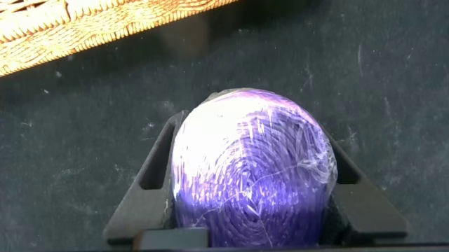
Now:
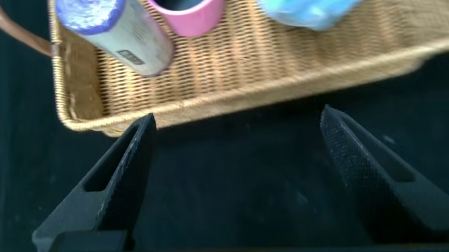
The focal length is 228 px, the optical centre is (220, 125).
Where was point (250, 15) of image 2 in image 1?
out of view
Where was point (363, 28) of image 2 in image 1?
out of view
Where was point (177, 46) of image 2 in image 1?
out of view
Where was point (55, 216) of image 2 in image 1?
on the gripper
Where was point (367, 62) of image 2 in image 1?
out of view
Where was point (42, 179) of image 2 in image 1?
out of view
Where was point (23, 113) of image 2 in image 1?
out of view
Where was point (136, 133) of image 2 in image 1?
on the gripper
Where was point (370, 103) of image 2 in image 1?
[221, 43]
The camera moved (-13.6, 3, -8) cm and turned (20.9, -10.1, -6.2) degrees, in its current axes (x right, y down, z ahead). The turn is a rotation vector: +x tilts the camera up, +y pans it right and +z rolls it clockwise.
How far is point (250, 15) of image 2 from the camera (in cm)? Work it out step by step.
In image 1: out of view, so can't triangulate
Depth by eye ≈ 28.8 cm
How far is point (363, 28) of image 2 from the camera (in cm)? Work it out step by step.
In image 1: out of view, so can't triangulate
Depth by eye ≈ 26.5 cm
